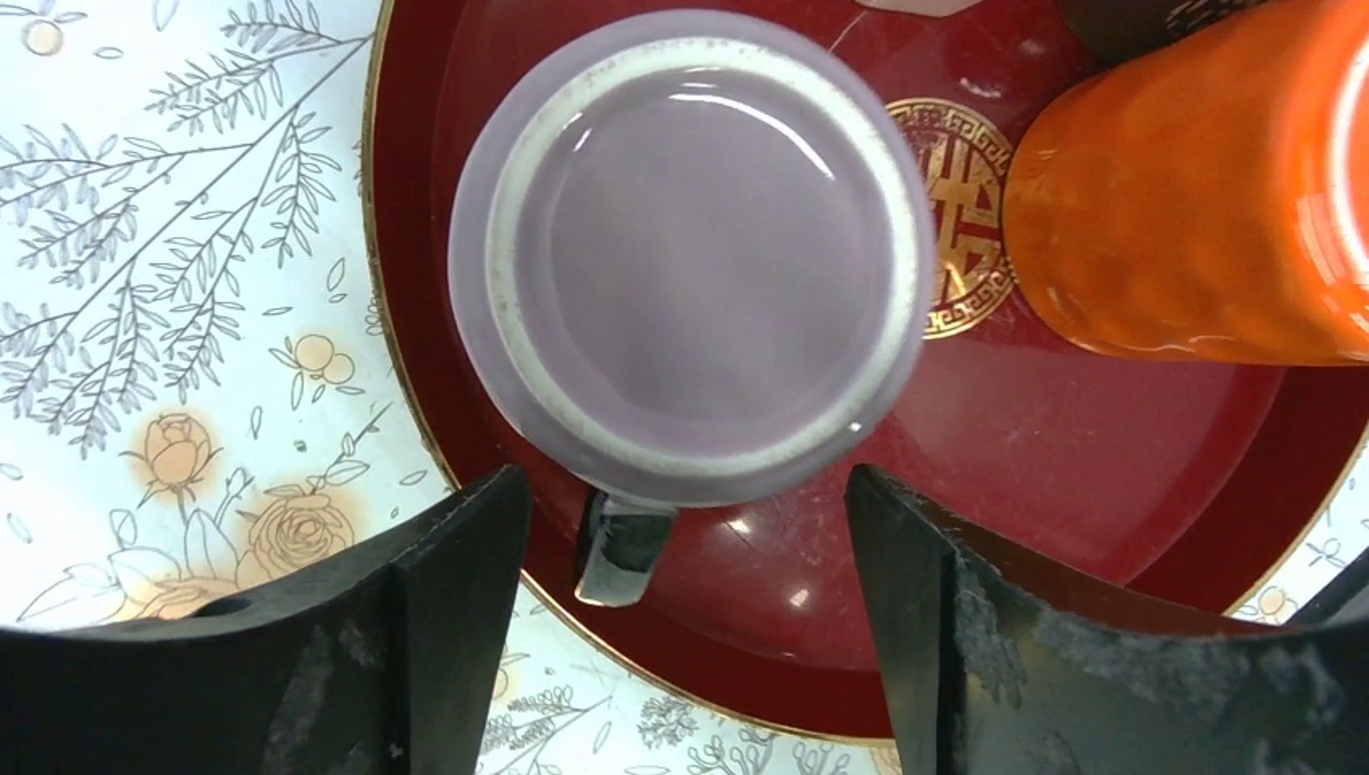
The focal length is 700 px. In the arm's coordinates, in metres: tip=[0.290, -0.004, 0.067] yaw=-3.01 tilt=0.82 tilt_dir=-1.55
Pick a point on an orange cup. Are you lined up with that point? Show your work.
Orange cup: pixel (1195, 194)
Where the gripper would land if it went straight down: (687, 481)
Error right in the image ≈ 0.108 m
Error up in the image ≈ 0.059 m
Image right, in the arm's axes = (cos(yaw), sin(yaw)) = (cos(-3.01), sin(-3.01)) = (-0.991, -0.131)
Image up, in the arm's axes = (-sin(yaw), cos(yaw)) = (0.131, -0.991)
Move = error right × image right + error up × image up = 0.108 × (-0.991, -0.131) + 0.059 × (0.131, -0.991) = (-0.099, -0.073) m
Goal = tip + move = (0.290, -0.004) + (-0.099, -0.073) = (0.191, -0.077) m
Length of the move = √((-0.099)² + (-0.073)²) = 0.123 m
Lined up (within 0.02 m)? 0.123 ≥ 0.02, so no
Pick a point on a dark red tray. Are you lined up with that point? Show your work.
Dark red tray: pixel (1034, 485)
Where the gripper would land if it went straight down: (687, 481)
Error right in the image ≈ 0.117 m
Error up in the image ≈ -0.016 m
Image right, in the arm's axes = (cos(yaw), sin(yaw)) = (cos(-3.01), sin(-3.01)) = (-0.991, -0.131)
Image up, in the arm's axes = (-sin(yaw), cos(yaw)) = (0.131, -0.991)
Move = error right × image right + error up × image up = 0.117 × (-0.991, -0.131) + (-0.016) × (0.131, -0.991) = (-0.118, 0.001) m
Goal = tip + move = (0.290, -0.004) + (-0.118, 0.001) = (0.172, -0.003) m
Length of the move = √((-0.118)² + 0.001²) = 0.118 m
Lined up (within 0.02 m)? 0.118 ≥ 0.02, so no
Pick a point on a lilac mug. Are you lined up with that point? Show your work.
Lilac mug: pixel (694, 259)
Where the gripper would land if it went straight down: (687, 481)
Error right in the image ≈ -0.003 m
Error up in the image ≈ 0.042 m
Image right, in the arm's axes = (cos(yaw), sin(yaw)) = (cos(-3.01), sin(-3.01)) = (-0.991, -0.131)
Image up, in the arm's axes = (-sin(yaw), cos(yaw)) = (0.131, -0.991)
Move = error right × image right + error up × image up = -0.003 × (-0.991, -0.131) + 0.042 × (0.131, -0.991) = (0.008, -0.041) m
Goal = tip + move = (0.290, -0.004) + (0.008, -0.041) = (0.298, -0.045) m
Length of the move = √(0.008² + (-0.041)²) = 0.042 m
Lined up (within 0.02 m)? 0.042 ≥ 0.02, so no
